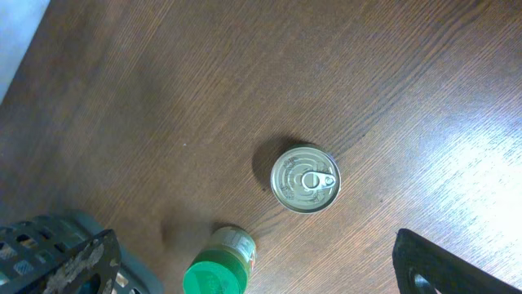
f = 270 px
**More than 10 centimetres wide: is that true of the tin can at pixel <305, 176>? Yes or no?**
no

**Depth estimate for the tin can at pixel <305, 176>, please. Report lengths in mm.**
291 millimetres or so.

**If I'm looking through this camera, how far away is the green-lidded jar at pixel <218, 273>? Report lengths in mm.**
Estimated at 274 millimetres.

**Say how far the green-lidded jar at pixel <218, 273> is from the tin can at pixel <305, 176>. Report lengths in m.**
Looks like 0.137 metres.

